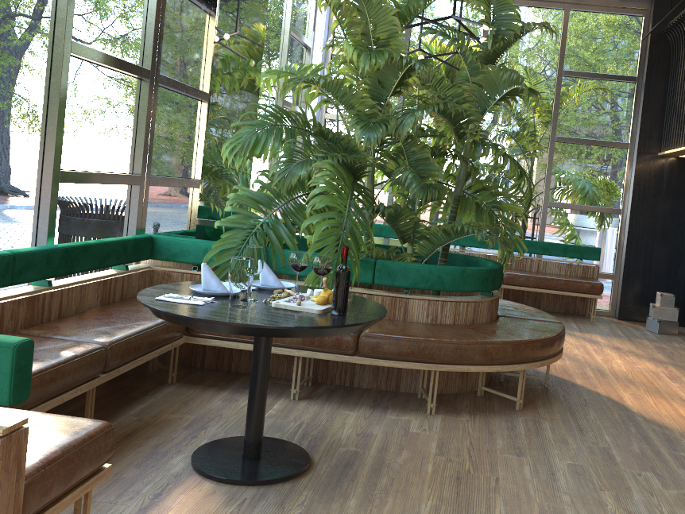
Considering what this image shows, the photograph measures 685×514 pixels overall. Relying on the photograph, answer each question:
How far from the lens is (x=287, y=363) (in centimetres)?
475

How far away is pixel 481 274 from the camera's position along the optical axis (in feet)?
15.3

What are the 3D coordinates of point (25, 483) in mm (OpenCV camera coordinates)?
(-826, 592, 2021)

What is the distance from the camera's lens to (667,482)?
3412 millimetres

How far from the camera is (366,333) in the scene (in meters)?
4.14

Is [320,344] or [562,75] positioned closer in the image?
[320,344]

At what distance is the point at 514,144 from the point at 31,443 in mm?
7267

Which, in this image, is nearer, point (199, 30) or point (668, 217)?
point (199, 30)

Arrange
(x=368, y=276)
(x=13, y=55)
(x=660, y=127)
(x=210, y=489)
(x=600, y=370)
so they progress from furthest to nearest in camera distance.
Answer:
(x=660, y=127), (x=600, y=370), (x=368, y=276), (x=13, y=55), (x=210, y=489)

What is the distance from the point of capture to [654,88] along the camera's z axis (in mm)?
7932

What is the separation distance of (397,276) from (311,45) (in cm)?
494

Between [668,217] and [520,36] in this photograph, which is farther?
[668,217]

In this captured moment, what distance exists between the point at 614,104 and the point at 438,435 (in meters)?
5.92

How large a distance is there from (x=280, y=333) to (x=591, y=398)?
2889 mm

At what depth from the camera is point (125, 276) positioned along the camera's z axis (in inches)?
180

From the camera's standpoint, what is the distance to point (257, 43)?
18.4ft

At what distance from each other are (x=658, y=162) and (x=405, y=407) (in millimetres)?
5385

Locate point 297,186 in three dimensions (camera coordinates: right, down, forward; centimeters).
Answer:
(-31, -50, 506)

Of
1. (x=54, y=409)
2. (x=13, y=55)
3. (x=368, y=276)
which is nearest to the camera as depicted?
(x=13, y=55)

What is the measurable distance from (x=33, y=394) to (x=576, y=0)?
24.6ft

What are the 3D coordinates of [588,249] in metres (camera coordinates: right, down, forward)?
(2.98, -0.09, 8.29)

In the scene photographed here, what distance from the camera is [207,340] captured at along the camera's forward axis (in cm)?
432

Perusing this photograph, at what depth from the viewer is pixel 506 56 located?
27.8 ft
